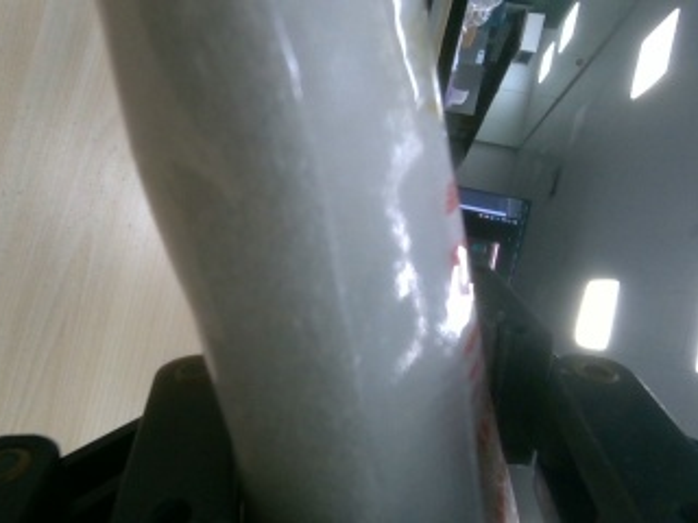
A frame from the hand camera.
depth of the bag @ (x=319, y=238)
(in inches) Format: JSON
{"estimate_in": 2.1}
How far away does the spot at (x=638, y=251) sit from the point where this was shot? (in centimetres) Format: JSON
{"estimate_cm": 326.7}
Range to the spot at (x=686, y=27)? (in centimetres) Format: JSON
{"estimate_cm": 318.7}
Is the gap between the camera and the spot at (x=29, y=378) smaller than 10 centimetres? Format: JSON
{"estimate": false}
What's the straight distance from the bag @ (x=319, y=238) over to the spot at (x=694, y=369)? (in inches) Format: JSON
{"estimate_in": 134.4}
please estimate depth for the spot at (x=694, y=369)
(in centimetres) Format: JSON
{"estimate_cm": 278.3}
